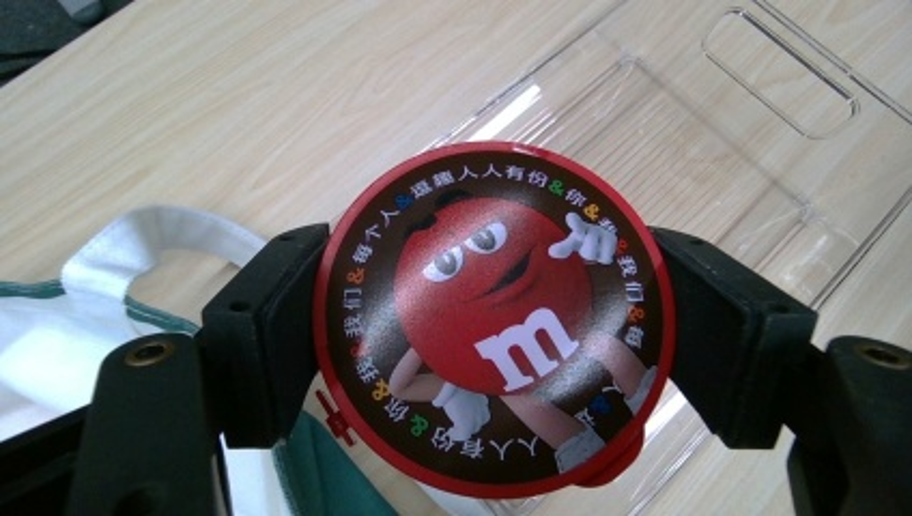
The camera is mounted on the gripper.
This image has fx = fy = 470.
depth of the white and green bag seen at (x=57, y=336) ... 20 centimeters
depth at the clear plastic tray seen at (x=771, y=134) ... 30 centimeters
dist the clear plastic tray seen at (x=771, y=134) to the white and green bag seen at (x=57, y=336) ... 41 centimeters
